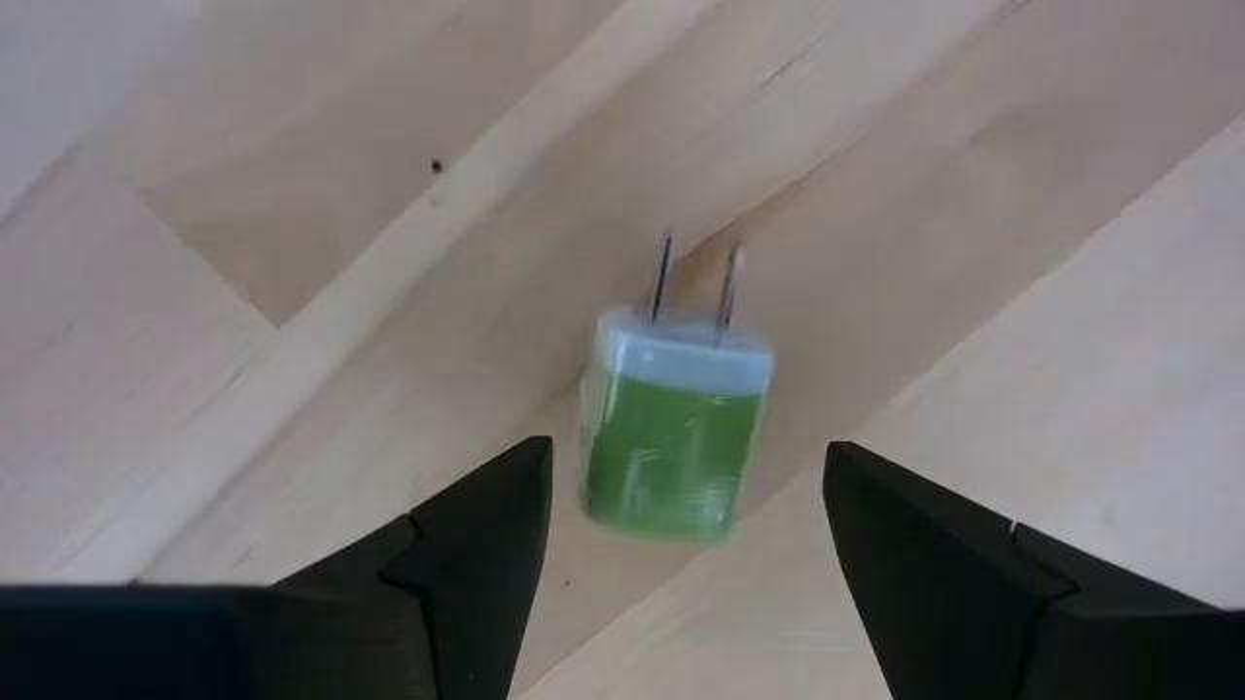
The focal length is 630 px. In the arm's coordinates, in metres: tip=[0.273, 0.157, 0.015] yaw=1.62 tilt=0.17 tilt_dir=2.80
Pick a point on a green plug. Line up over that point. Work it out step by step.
Green plug: at (677, 432)
Going straight down, the gripper lands at: (686, 466)
Gap right in the picture ≈ -0.002 m
Gap up in the picture ≈ 0.007 m
Picture right, in the arm's axes = (cos(yaw), sin(yaw)) = (cos(1.62), sin(1.62)) = (-0.049, 0.999)
Picture up, in the arm's axes = (-sin(yaw), cos(yaw)) = (-0.999, -0.049)
Move = gap right × picture right + gap up × picture up = -0.002 × (-0.049, 0.999) + 0.007 × (-0.999, -0.049) = (-0.007, -0.002) m
New position = tip + move = (0.273, 0.157) + (-0.007, -0.002) = (0.266, 0.155) m
Distance to move = √((-0.007)² + (-0.002)²) = 0.007 m
Lined up already (within 0.02 m)? 0.007 < 0.02, so yes
